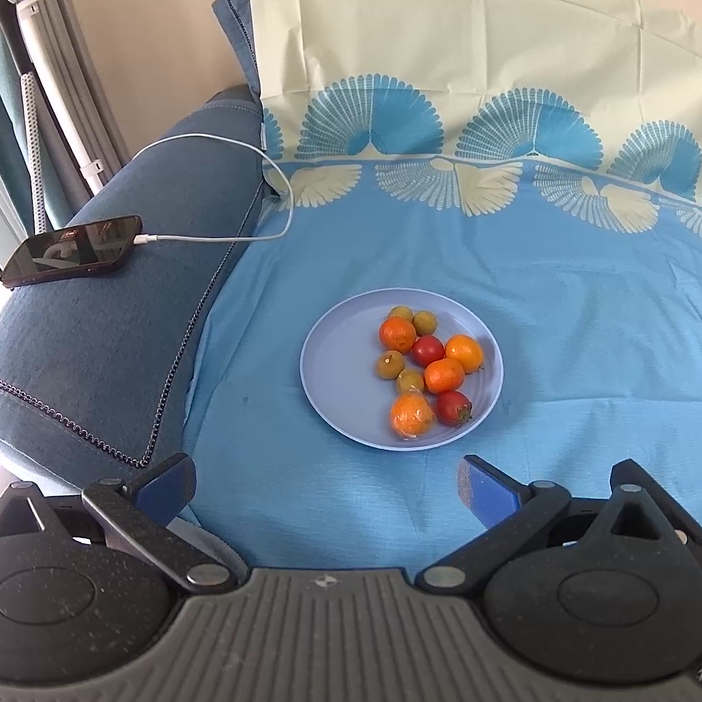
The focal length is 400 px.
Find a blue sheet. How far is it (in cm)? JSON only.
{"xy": [635, 344], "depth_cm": 37.9}
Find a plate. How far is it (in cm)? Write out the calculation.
Pixel: (344, 388)
Edge pixels: (299, 369), (503, 369)
Apparent size = 503 − 299 = 204 px
True size ≈ 19.9 cm
Distance from the camera = focal length × true size ÷ apparent size = 400 × 19.9 ÷ 204 = 39.0 cm
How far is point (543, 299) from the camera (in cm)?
44.0
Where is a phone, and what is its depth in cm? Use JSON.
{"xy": [98, 247], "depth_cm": 32.6}
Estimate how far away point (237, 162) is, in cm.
53.8
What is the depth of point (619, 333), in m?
0.391
